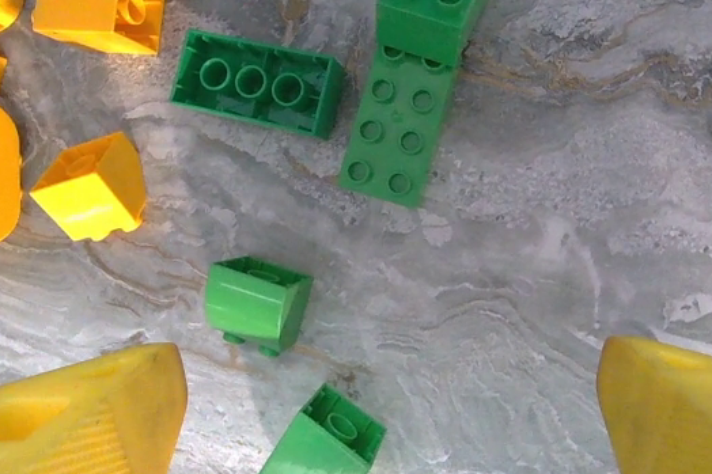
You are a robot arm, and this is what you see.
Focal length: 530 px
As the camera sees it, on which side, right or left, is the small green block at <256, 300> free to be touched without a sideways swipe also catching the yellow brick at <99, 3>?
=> right
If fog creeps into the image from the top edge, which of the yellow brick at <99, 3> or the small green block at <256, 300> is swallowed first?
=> the yellow brick
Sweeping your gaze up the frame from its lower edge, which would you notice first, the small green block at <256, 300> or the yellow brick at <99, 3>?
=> the small green block
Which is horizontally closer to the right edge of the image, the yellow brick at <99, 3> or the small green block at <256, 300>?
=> the small green block
